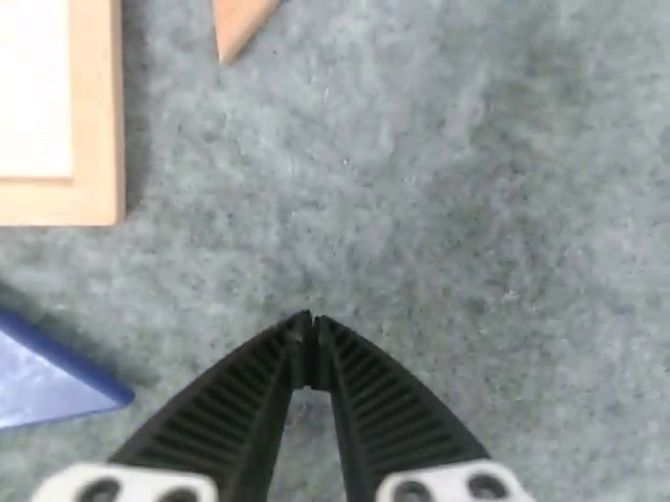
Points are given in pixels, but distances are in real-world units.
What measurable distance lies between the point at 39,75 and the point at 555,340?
0.535 feet

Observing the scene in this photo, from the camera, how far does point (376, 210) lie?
0.455 feet

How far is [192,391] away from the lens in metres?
0.10

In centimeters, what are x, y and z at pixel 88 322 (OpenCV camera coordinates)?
(-6.4, 2.0, 12.7)

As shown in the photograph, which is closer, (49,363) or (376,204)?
(49,363)

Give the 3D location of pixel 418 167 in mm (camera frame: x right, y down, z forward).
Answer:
(26, -23, 140)

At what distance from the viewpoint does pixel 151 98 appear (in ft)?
0.42

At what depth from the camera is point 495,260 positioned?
145mm

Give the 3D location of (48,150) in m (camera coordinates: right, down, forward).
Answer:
(-0.070, -0.024, 0.119)

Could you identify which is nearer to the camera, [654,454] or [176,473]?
[176,473]

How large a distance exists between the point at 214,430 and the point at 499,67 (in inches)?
4.97

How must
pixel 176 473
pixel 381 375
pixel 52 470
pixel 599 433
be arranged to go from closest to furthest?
1. pixel 176 473
2. pixel 381 375
3. pixel 52 470
4. pixel 599 433

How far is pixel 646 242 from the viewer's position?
0.504 feet

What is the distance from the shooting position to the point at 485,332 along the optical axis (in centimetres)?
14.6

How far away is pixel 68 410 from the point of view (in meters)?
0.12

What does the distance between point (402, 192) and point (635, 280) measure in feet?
0.27

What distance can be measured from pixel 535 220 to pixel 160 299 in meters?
0.11

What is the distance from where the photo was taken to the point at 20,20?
0.386ft

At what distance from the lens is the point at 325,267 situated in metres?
0.14

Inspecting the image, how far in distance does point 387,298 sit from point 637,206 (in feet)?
0.28

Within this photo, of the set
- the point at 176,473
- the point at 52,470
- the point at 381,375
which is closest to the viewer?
the point at 176,473

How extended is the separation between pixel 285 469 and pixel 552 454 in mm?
84

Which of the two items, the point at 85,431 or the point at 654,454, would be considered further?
the point at 654,454
